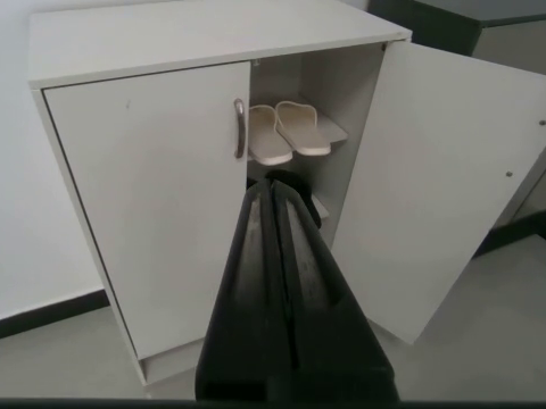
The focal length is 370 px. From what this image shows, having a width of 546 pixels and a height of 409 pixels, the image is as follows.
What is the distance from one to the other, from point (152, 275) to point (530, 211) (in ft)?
4.449

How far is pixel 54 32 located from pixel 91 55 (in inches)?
4.74

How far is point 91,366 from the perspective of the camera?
36.88 inches

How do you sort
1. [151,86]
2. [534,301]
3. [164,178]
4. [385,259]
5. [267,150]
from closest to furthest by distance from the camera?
1. [151,86]
2. [164,178]
3. [267,150]
4. [385,259]
5. [534,301]

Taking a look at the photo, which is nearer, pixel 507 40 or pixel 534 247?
pixel 507 40

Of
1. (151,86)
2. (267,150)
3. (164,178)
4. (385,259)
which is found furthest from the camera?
(385,259)

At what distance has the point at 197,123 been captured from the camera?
19.57 inches

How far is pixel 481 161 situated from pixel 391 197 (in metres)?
0.170

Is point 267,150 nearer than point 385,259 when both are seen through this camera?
Yes

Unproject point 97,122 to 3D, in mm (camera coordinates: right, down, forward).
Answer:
(-208, -98, 425)

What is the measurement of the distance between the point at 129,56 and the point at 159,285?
1.339 feet

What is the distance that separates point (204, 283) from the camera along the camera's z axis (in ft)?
2.406

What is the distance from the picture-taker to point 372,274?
86.4 cm

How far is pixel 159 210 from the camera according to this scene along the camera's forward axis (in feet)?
1.835

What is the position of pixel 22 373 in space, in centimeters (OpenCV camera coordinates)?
(-64.7, 43.6, 89.8)

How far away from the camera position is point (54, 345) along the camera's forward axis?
954 millimetres

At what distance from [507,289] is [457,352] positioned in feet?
1.163

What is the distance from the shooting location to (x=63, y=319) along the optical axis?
3.303 ft

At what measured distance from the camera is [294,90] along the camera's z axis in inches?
35.54

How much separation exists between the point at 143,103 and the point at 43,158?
1.367 feet

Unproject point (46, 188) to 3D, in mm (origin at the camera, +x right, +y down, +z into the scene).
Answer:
(-488, -36, 760)

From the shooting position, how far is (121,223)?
534 millimetres

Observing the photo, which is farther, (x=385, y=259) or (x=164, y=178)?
(x=385, y=259)
